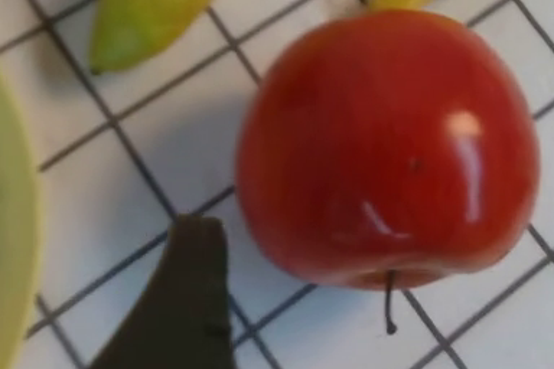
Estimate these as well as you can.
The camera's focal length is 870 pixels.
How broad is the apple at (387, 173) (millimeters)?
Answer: 76 mm
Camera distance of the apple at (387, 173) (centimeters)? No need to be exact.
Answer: 20 cm
